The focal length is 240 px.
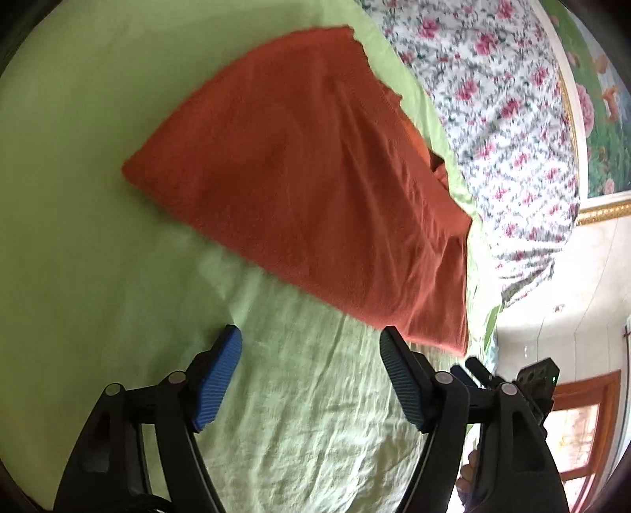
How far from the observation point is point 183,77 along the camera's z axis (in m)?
0.108

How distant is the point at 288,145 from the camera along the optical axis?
0.149 meters

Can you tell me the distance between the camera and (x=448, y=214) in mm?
380

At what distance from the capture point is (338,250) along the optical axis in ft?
0.574

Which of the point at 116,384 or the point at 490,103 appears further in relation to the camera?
the point at 490,103

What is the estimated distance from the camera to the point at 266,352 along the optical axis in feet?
0.469

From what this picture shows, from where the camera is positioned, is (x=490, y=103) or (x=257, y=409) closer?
(x=257, y=409)

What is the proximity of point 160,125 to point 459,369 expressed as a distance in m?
0.391

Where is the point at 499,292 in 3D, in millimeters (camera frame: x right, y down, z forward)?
(771, 112, 786)

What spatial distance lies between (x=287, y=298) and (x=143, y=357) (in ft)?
0.317

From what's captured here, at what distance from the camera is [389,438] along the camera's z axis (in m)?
0.229

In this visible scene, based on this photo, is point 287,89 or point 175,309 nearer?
point 175,309

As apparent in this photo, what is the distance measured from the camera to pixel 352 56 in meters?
0.188

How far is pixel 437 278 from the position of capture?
341 millimetres

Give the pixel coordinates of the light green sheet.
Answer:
[99,237]

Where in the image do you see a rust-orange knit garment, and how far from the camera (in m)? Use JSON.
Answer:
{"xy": [316, 174], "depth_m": 0.166}

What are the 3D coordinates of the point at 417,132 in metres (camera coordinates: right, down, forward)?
(0.164, -0.206, 0.315)

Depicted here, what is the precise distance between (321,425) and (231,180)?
189 millimetres

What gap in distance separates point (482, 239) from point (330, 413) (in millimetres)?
657

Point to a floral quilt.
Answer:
(504, 118)
